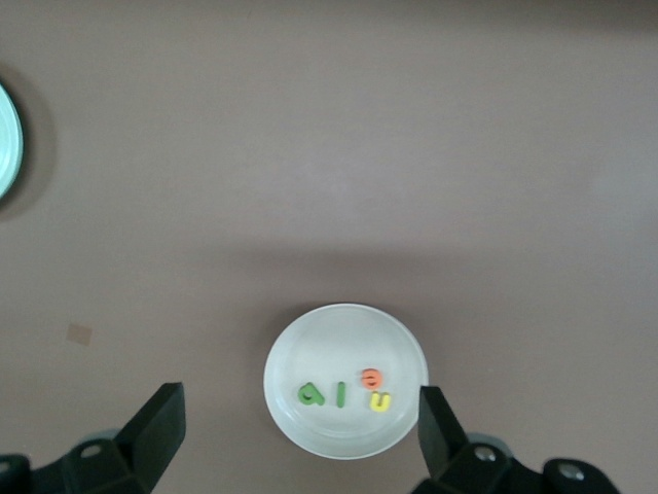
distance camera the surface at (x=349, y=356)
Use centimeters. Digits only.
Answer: 49.9
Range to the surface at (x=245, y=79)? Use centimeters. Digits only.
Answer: 46.9
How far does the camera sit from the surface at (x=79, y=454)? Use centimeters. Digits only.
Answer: 10.3
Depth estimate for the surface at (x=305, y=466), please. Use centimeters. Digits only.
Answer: 51.8
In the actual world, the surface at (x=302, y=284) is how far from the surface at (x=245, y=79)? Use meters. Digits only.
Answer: 0.254
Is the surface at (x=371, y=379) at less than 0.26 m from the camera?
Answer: No.
